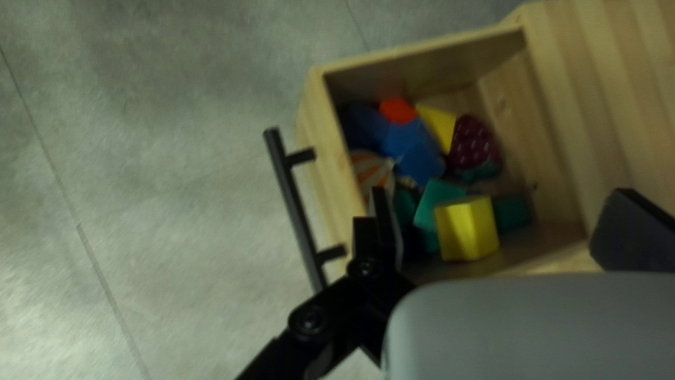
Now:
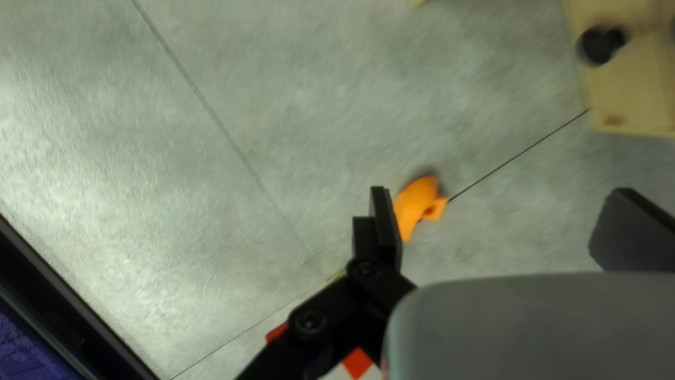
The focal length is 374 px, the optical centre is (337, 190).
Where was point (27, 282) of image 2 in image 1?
out of view
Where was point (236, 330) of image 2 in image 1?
out of view
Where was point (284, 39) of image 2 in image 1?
[221, 307]
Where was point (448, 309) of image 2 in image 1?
on the gripper
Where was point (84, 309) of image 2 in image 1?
out of view
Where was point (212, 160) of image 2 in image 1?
out of view
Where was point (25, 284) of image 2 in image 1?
out of view
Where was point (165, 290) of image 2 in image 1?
out of view
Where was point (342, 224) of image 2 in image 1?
out of view
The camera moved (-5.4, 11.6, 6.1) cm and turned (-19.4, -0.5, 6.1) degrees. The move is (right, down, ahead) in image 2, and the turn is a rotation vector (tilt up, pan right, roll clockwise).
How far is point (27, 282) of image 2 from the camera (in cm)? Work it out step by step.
Match in image 1: out of view, so can't triangulate
Depth ≈ 28.2 cm
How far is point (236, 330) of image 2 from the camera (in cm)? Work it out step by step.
Match in image 1: out of view, so can't triangulate
Depth ≈ 33.0 cm
